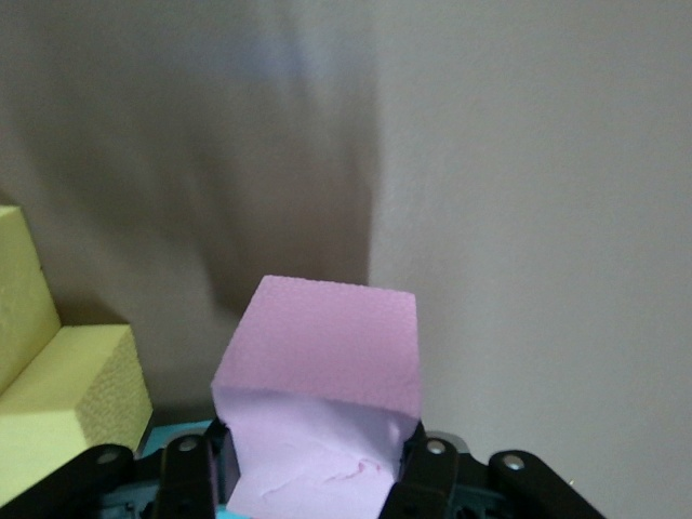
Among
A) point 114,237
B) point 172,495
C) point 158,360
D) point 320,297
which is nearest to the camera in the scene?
point 172,495

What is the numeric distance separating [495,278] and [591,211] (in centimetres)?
5.8

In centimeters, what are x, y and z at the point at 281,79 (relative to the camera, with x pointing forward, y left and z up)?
(16.9, 2.7, 7.5)

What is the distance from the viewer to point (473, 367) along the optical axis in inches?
9.72

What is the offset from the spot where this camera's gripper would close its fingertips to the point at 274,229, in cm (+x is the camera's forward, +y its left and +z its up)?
(3.2, 2.5, 7.8)

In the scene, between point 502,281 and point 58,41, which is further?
point 502,281

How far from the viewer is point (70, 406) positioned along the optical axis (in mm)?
159

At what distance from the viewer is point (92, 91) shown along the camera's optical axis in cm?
16.3

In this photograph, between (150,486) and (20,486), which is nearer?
(150,486)

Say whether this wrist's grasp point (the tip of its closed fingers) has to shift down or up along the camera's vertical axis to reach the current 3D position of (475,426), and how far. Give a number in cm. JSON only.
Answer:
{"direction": "down", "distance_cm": 4.2}

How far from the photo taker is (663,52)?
18.1 cm

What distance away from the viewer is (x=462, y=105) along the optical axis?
0.594ft

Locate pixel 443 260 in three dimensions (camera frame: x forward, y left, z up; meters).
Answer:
(0.213, -0.048, 0.002)

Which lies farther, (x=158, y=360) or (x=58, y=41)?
(x=158, y=360)

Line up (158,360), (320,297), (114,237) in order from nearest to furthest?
(320,297), (114,237), (158,360)

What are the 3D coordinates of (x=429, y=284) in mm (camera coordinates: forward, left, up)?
(219, -42, -11)

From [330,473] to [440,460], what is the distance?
0.121 ft

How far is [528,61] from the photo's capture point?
0.176 metres

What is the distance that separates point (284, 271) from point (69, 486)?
12.5cm

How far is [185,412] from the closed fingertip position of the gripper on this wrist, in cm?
11.3

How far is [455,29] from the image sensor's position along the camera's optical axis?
16.8 centimetres

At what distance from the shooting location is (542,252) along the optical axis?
218mm

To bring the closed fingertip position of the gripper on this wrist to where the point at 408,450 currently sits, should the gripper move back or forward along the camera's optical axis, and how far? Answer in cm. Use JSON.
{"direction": "back", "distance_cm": 4.4}

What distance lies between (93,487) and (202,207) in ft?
0.394

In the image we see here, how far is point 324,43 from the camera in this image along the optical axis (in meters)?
0.165

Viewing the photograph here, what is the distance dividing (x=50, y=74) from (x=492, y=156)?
0.606 feet

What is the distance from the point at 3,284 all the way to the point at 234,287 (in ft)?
0.298
